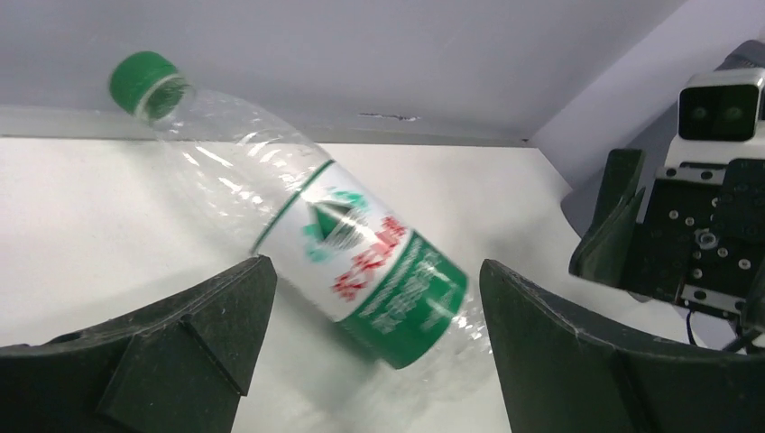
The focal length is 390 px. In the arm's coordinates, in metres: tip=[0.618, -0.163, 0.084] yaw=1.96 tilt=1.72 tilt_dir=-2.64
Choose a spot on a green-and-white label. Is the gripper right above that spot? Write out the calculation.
Green-and-white label: pixel (359, 263)
Going straight down, the gripper lands at: (290, 348)
Error right in the picture ≈ 0.006 m
Error up in the picture ≈ 0.021 m
Picture right, in the arm's axes = (cos(yaw), sin(yaw)) = (cos(1.96), sin(1.96)) = (-0.379, 0.925)
Picture up, in the arm's axes = (-sin(yaw), cos(yaw)) = (-0.925, -0.379)
Move = error right × picture right + error up × picture up = 0.006 × (-0.379, 0.925) + 0.021 × (-0.925, -0.379) = (-0.022, -0.002) m
Target = tip + move = (0.618, -0.163) + (-0.022, -0.002) = (0.596, -0.165) m
Length of the move = √((-0.022)² + (-0.002)²) = 0.022 m
Lined up (within 0.02 m)? 0.022 ≥ 0.02, so no
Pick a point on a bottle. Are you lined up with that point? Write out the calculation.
Bottle: pixel (290, 207)
Going straight down, the gripper lands at: (290, 348)
Error right in the picture ≈ -0.032 m
Error up in the picture ≈ 0.039 m
Picture right, in the arm's axes = (cos(yaw), sin(yaw)) = (cos(1.96), sin(1.96)) = (-0.379, 0.925)
Picture up, in the arm's axes = (-sin(yaw), cos(yaw)) = (-0.925, -0.379)
Move = error right × picture right + error up × picture up = -0.032 × (-0.379, 0.925) + 0.039 × (-0.925, -0.379) = (-0.024, -0.044) m
Target = tip + move = (0.618, -0.163) + (-0.024, -0.044) = (0.594, -0.207) m
Length of the move = √((-0.024)² + (-0.044)²) = 0.050 m
Lined up (within 0.02 m)? 0.050 ≥ 0.02, so no
